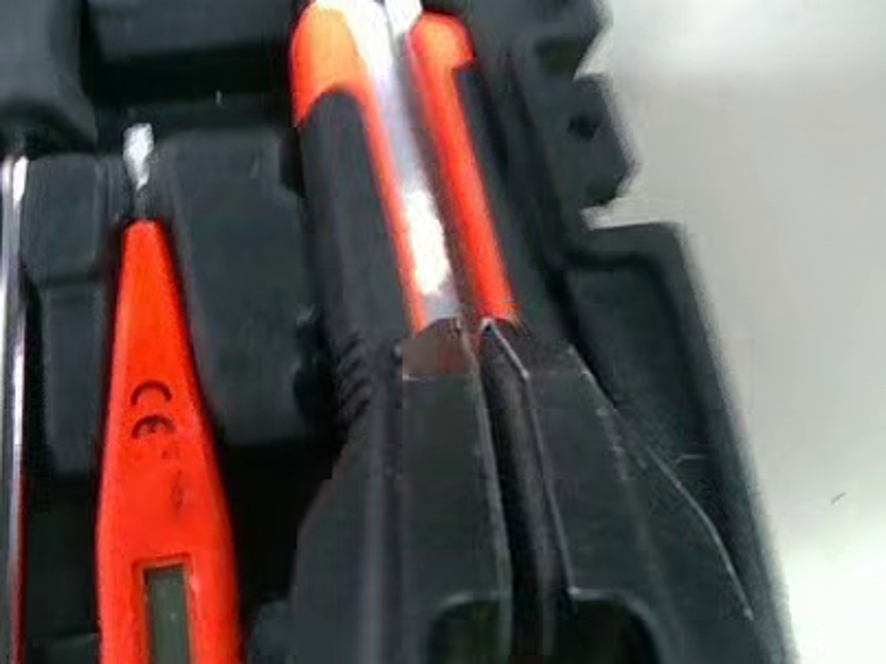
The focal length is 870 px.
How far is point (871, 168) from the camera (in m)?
0.169
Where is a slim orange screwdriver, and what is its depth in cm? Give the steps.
Location: (163, 500)
Opposite edges: (104, 479), (219, 473)
Apparent size = √((219 − 104)² + (479 − 473)²) = 115 px
Real size ≈ 1.5 cm
Distance = focal length × real size / apparent size = 870 × 1.5 / 115 = 11.3 cm
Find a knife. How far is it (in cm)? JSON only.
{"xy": [379, 172], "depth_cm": 13.3}
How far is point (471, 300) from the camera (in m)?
0.128
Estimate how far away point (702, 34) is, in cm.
18.0
